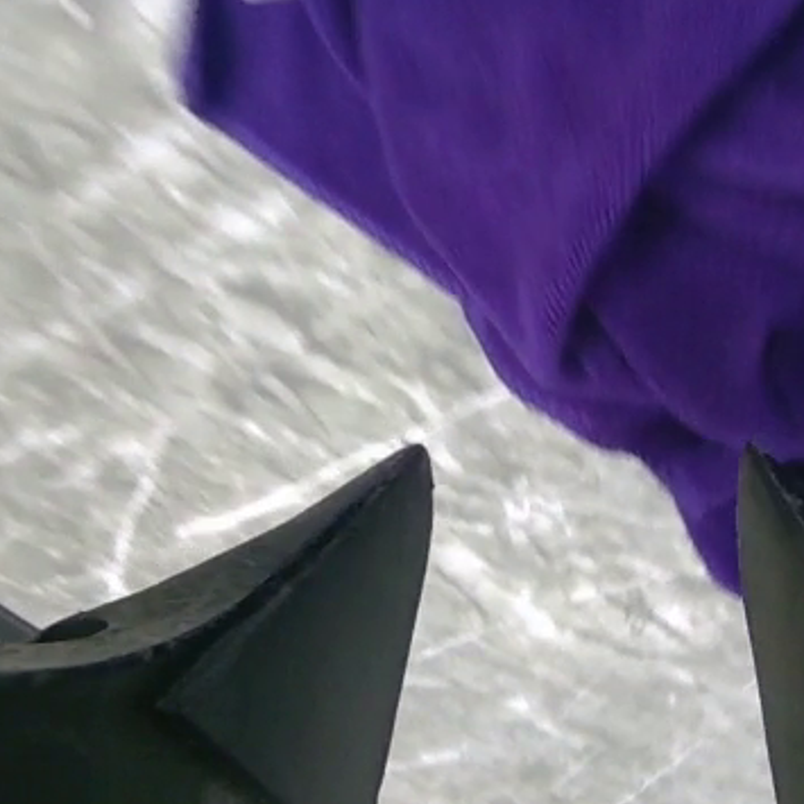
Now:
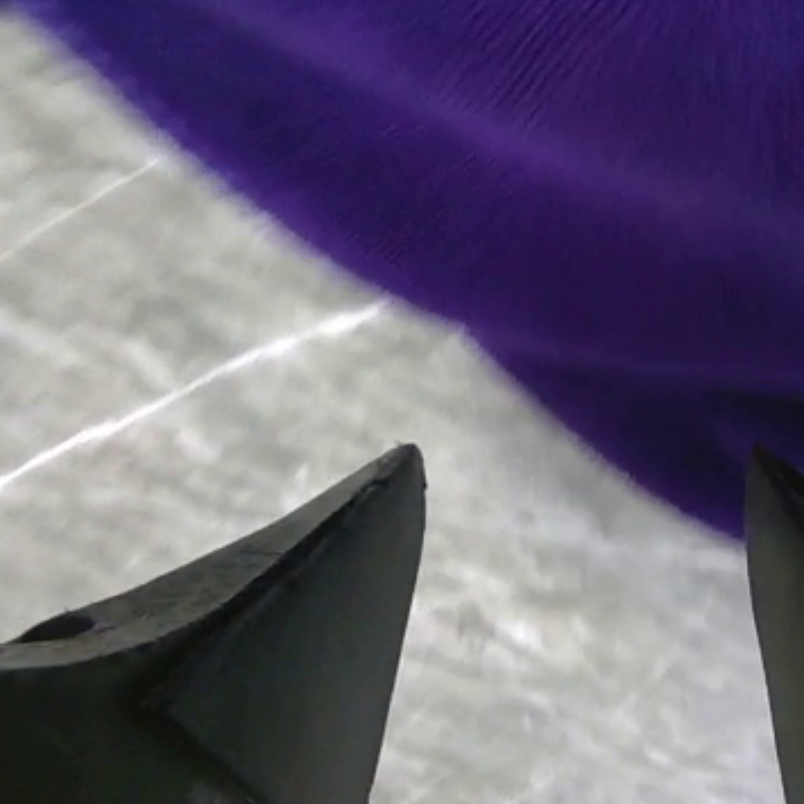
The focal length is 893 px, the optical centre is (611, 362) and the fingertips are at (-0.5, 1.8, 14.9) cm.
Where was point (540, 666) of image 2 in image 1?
[686, 646]
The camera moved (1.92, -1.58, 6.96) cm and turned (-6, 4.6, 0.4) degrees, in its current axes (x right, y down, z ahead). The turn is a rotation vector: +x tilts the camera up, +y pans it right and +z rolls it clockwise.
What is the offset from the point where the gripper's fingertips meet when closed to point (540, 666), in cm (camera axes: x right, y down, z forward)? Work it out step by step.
Match in image 1: (686, 646)
Lens distortion: small
Corrected for the turn = (686, 646) rotated by (6, -4.6, -0.4) degrees = (615, 545)
Disparity in y = 545 − 666 = -121 px
Pixels from centre = 545 − 362 = 183 px
Depth = (focal length × move down − pixels from centre × move ahead) ÷ disparity = (893 × (-1.58) − 183 × 6.96) ÷ (-121) = (-1410.94 − 1273.68) ÷ (-121) = -2684.62 ÷ (-121) = 22.2 cm
Right of the camera = (x − centre x) × depth ÷ focal length = (540 − 611) × 22.2 ÷ 893 = -1.8 cm
Down from the camera = (y − centre y) × depth ÷ focal length = (666 − 362) × 22.2 ÷ 893 = 7.6 cm
From the fingertips = (right, down, depth) − fingertips = (-1.8, 7.6, 22.2) − (-0.5, 1.8, 14.9) = (-1.3, 5.8, 7.3) cm
Between the fingers? no
